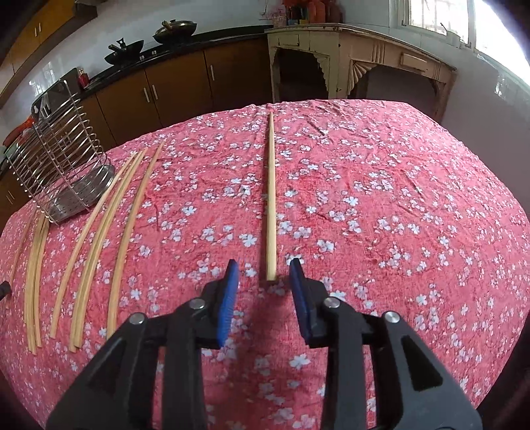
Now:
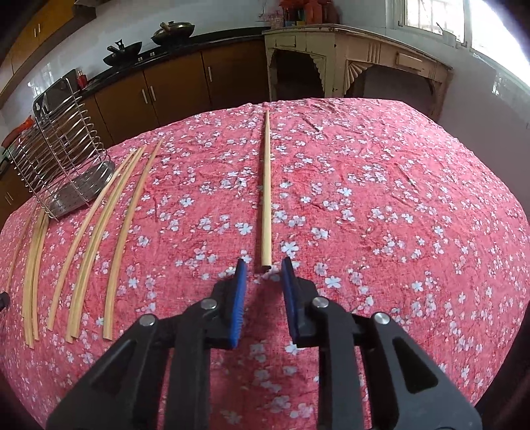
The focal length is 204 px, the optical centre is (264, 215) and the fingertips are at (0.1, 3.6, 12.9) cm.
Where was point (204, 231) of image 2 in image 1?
[207, 242]
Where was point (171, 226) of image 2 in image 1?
[173, 236]
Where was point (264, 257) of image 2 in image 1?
[269, 271]
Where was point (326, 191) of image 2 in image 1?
[332, 200]
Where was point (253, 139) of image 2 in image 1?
[256, 143]
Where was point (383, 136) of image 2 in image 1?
[389, 140]
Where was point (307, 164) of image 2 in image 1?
[313, 171]
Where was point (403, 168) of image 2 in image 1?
[409, 175]
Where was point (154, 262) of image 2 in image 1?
[156, 273]
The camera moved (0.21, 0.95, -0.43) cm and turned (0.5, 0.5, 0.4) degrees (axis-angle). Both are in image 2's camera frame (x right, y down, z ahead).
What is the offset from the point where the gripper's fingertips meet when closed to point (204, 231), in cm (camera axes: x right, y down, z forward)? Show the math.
In image 1: (207, 242)
Lens distortion: small
Without the rotation = (207, 242) rotated by (-0.5, -0.5, -0.4) degrees = (205, 244)
Disparity in y = 244 − 231 = 13 px
Pixels from centre = 244 − 215 = 29 px
Depth = (focal length × move down − pixels from centre × move ahead) ÷ disparity = (204 × 0.95 − 29 × (-0.43)) ÷ 13 = (193.8 − (-12.47)) ÷ 13 = 206.27 ÷ 13 = 15.9 cm
Right of the camera ≈ -4.8 cm
Down from the camera ≈ 1.3 cm
From the fingertips = (right, down, depth) − fingertips = (-4.8, 1.3, 15.9) − (0.1, 3.6, 12.9) = (-4.9, -2.3, 3.0) cm
Would closing now pinch that exact spot? no
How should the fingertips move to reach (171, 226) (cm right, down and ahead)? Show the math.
In image 1: (173, 236)
Lens distortion: small
Without the rotation = (173, 236) rotated by (-0.5, -0.5, -0.4) degrees = (171, 239)
Disparity in y = 239 − 226 = 13 px
Pixels from centre = 239 − 215 = 24 px
Depth = (focal length × move down − pixels from centre × move ahead) ÷ disparity = (204 × 0.95 − 24 × (-0.43)) ÷ 13 = (193.8 − (-10.32)) ÷ 13 = 204.12 ÷ 13 = 15.7 cm
Right of the camera ≈ -7.7 cm
Down from the camera ≈ 0.9 cm
From the fingertips = (right, down, depth) − fingertips = (-7.7, 0.9, 15.7) − (0.1, 3.6, 12.9) = (-7.8, -2.7, 2.8) cm
Would closing now pinch that exact spot? no
